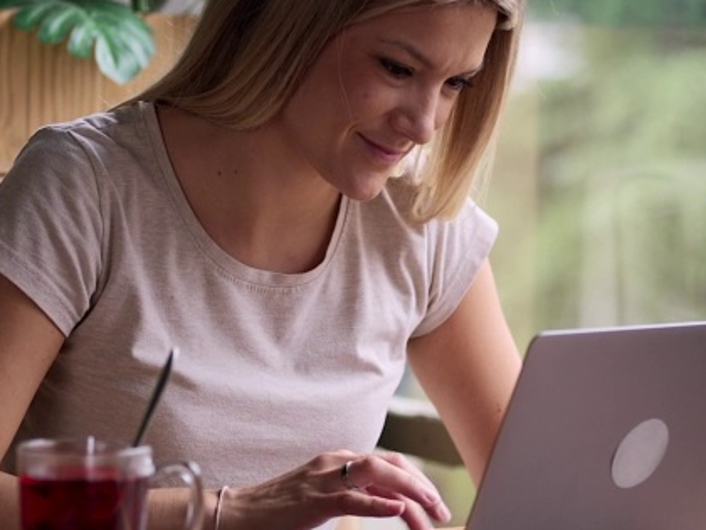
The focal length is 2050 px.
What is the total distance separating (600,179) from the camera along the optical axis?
3.21 m

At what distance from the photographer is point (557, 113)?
3294 mm

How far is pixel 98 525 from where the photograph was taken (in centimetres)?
122

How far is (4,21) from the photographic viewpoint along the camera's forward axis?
8.34 feet

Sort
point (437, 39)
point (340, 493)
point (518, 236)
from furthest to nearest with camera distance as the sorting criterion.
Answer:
point (518, 236)
point (437, 39)
point (340, 493)

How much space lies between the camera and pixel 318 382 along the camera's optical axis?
189 centimetres

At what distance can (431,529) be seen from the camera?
1.59 meters

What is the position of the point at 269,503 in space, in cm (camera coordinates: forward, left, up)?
(153, 6, -17)

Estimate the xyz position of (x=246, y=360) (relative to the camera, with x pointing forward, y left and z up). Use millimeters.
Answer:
(1856, 94, -85)

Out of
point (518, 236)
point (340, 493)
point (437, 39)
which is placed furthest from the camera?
point (518, 236)

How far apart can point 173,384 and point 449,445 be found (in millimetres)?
1245

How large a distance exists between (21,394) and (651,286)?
1.57 metres

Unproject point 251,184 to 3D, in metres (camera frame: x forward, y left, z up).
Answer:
(1.90, 0.09, 0.07)

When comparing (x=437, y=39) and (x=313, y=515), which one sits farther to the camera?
(x=437, y=39)

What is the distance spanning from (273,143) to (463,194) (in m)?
0.22

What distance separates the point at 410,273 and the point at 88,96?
2.54ft

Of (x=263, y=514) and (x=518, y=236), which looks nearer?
(x=263, y=514)

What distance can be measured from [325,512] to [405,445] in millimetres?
1635

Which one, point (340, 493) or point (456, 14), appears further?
point (456, 14)

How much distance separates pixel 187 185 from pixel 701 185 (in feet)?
4.37

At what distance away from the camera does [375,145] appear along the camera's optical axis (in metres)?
1.85

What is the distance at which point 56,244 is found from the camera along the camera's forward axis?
1762 mm

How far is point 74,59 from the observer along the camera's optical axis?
102 inches
